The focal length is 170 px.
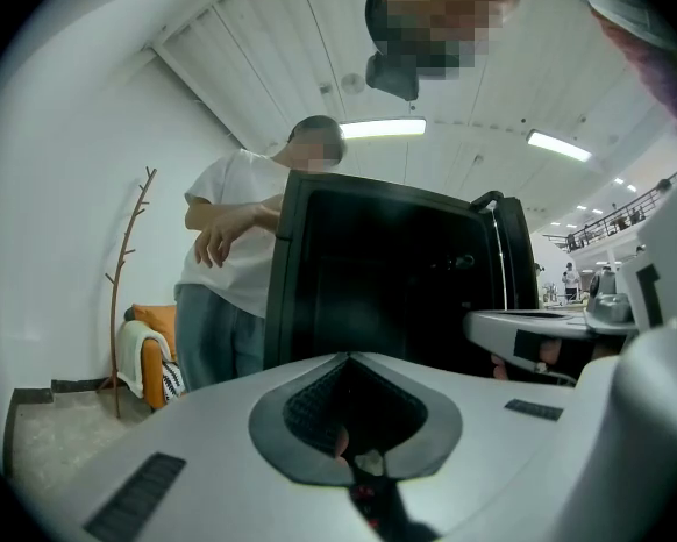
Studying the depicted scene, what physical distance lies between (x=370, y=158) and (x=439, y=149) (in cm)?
101.0

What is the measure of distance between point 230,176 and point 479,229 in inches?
26.58

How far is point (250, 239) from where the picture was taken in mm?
444

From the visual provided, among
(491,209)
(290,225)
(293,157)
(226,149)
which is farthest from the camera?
(226,149)

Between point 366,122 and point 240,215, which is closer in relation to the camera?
point 240,215

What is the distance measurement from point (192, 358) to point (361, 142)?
265.5 centimetres

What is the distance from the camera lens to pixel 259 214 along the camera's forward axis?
0.36m

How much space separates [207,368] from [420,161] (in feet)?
10.20

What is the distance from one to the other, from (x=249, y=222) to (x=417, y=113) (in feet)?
7.68

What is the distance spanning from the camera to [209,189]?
44.4cm

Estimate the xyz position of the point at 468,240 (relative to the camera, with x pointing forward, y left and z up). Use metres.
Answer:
(0.275, -0.237, 0.056)

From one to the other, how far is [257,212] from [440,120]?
97.59 inches

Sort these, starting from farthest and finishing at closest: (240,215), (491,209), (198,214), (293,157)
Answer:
(293,157)
(198,214)
(240,215)
(491,209)

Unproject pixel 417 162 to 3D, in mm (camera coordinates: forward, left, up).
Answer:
(2287, -1188, 1666)

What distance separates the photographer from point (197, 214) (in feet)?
1.40

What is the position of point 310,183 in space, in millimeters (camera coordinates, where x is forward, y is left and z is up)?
(229, 40, 122)

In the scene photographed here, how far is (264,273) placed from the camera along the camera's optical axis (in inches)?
17.62

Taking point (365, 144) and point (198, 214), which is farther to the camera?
point (365, 144)

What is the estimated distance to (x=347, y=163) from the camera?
2.44 meters

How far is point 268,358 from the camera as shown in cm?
18.3

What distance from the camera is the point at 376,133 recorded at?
1.47 metres

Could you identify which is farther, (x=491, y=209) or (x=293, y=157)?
(x=293, y=157)

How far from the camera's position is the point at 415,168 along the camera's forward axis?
7.923 ft
